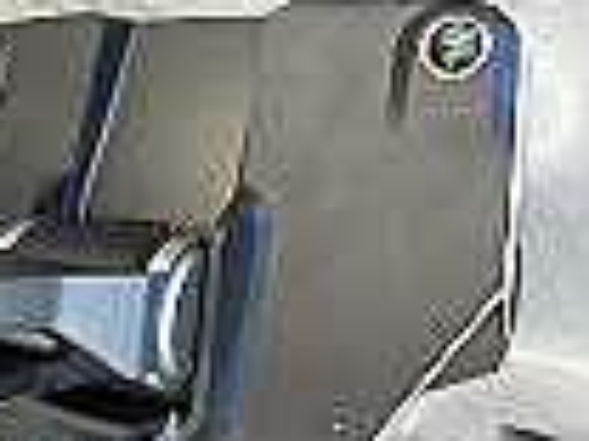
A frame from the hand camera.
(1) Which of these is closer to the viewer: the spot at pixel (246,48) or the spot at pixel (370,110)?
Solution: The spot at pixel (370,110).
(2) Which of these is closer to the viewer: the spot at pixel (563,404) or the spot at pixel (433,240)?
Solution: The spot at pixel (433,240).
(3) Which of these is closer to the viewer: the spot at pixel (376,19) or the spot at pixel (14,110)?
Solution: The spot at pixel (376,19).
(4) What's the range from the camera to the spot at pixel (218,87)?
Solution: About 53.0 centimetres.
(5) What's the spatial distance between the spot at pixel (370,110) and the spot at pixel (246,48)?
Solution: About 17.6 centimetres.
